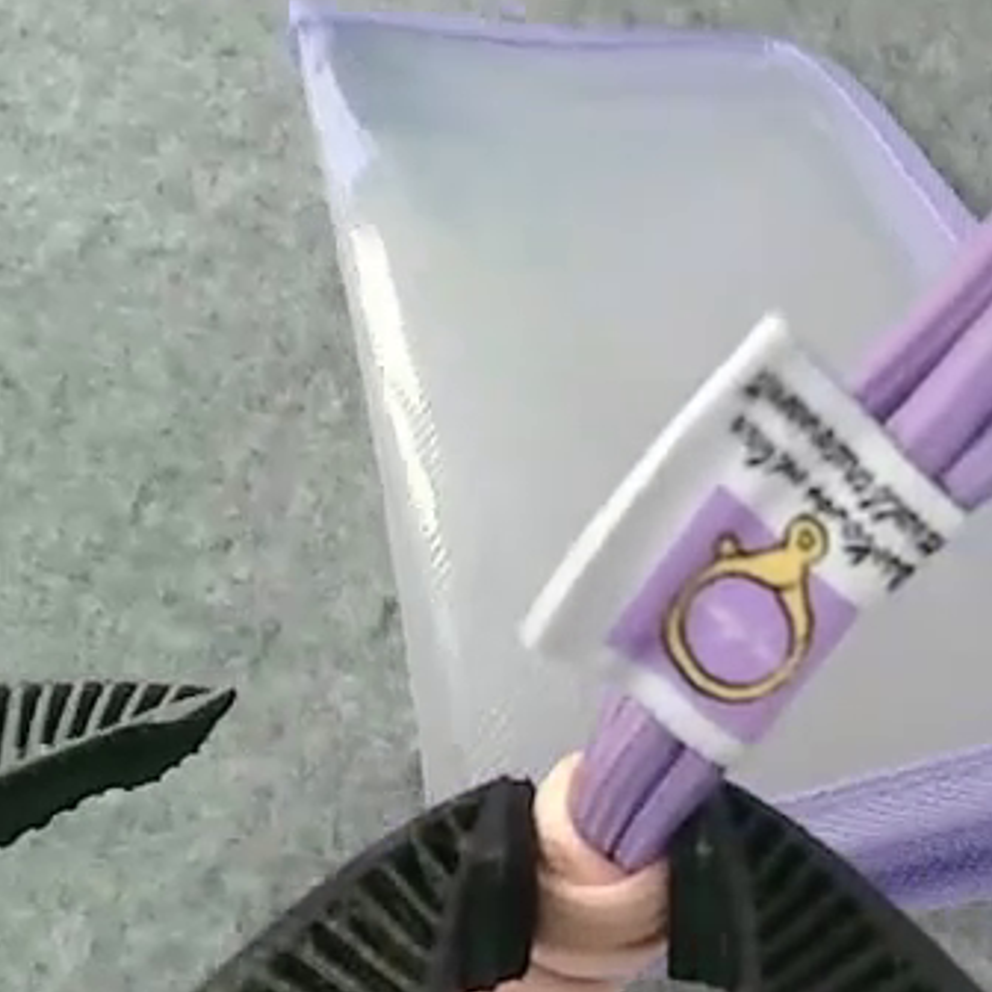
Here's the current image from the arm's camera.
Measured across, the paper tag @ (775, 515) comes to 0.02 metres.
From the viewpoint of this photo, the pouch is 0.31 metres away.
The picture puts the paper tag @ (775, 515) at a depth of 0.10 metres.
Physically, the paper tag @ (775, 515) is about 0.03 metres in length.
